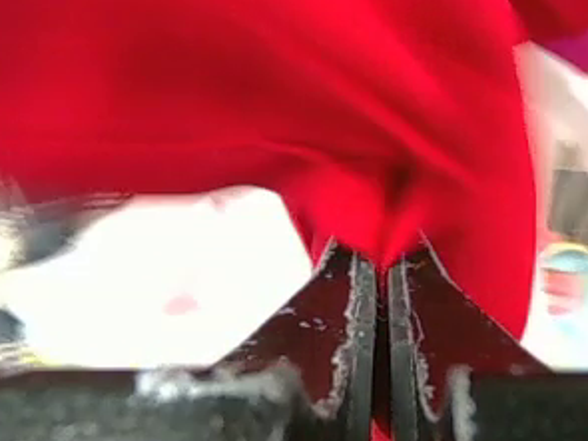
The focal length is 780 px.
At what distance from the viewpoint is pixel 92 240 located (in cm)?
41.9

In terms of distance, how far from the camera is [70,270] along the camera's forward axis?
40.6cm

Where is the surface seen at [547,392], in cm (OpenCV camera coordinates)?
(1.2, 0.8, 3.8)

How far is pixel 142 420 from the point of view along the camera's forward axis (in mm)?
38

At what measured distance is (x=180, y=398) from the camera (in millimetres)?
41

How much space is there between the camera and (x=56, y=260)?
41.1cm

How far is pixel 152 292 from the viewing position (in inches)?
15.46

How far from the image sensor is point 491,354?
0.083m

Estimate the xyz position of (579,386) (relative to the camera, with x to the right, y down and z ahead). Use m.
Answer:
(0.013, 0.008, 0.036)

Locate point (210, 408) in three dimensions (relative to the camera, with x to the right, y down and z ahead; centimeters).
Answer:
(-0.4, 0.9, 4.2)

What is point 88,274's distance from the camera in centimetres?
40.3

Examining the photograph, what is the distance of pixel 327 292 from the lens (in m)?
0.106
